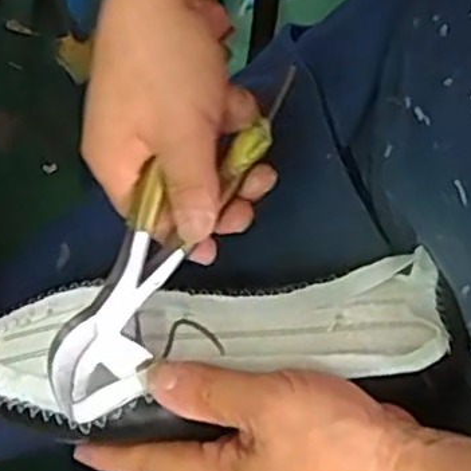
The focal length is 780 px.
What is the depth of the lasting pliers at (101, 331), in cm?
36.7
